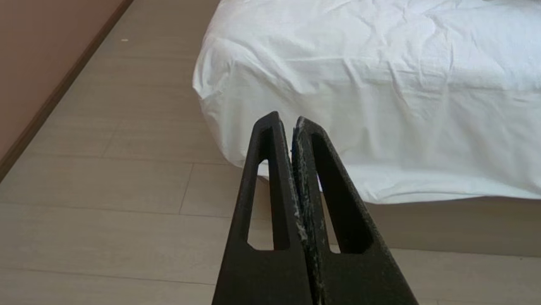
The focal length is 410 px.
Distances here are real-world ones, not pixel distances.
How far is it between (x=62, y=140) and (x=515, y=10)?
4.139 feet

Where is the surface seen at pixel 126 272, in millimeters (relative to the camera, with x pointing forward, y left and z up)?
(969, 344, -285)

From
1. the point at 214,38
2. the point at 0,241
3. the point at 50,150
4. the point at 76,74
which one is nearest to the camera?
the point at 214,38

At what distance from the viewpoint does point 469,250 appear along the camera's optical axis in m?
1.005

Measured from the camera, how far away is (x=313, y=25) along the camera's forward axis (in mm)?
679

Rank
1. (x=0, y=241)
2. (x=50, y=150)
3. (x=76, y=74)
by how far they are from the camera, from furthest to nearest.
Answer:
1. (x=76, y=74)
2. (x=50, y=150)
3. (x=0, y=241)

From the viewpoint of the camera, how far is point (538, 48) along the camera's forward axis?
0.640 metres

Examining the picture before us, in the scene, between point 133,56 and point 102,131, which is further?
point 133,56

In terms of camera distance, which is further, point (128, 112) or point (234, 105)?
point (128, 112)

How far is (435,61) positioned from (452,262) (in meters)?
0.574

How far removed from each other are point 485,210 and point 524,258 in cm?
21.7

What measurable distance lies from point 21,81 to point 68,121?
18.6 centimetres

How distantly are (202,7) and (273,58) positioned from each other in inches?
56.17

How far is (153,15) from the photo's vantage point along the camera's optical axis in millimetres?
1900

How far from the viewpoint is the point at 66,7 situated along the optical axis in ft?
4.778

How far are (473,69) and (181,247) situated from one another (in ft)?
2.468

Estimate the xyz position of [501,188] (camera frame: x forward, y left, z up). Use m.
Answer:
(0.732, -0.407, -0.064)

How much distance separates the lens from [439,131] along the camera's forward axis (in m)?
0.692

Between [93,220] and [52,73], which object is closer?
[93,220]

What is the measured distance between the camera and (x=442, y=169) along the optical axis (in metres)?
0.742

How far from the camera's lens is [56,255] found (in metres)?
1.003

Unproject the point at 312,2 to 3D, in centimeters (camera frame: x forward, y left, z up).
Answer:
(72.7, -7.3, 26.6)

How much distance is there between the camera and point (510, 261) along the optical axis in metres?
1.000
